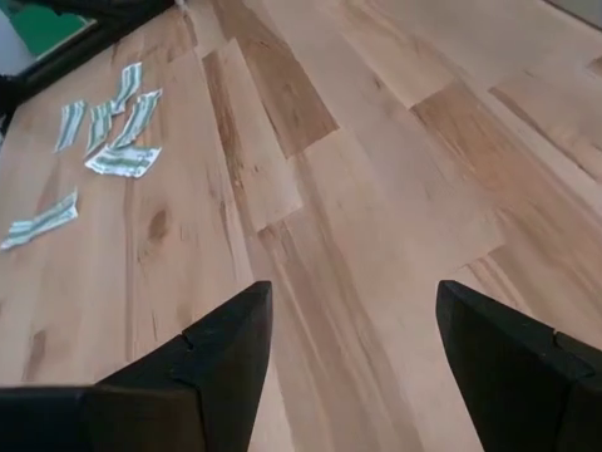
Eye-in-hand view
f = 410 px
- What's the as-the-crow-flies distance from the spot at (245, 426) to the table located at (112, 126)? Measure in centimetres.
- 44.3 cm
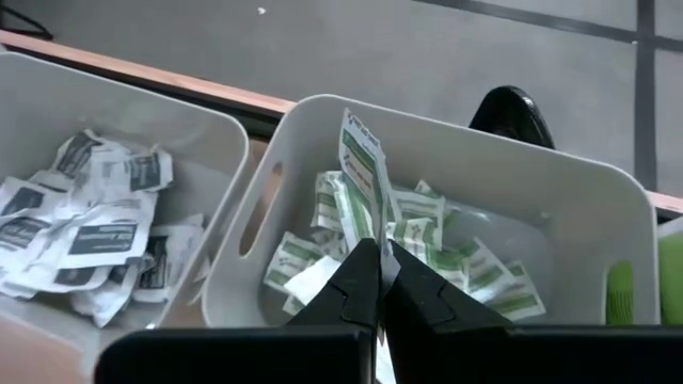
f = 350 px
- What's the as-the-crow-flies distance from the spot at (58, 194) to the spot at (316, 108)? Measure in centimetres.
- 20.3 cm
